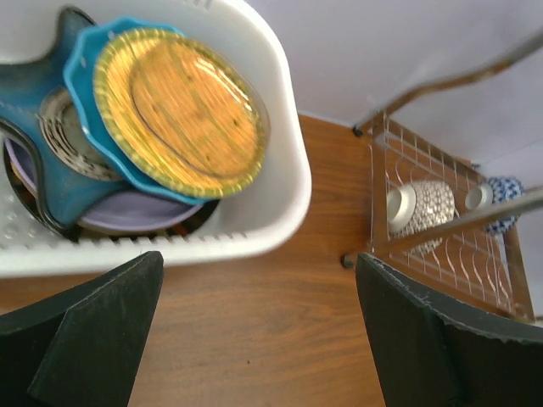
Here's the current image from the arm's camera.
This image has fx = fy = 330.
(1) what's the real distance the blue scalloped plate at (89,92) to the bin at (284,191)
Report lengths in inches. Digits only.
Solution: 7.5
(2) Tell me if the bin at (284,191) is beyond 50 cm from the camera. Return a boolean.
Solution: false
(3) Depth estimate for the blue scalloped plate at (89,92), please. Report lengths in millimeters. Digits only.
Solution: 269
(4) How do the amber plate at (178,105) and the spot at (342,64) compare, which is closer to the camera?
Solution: amber plate at (178,105)
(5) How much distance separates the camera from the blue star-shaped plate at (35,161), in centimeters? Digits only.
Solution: 24.6
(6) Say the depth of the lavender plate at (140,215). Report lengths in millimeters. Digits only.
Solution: 305
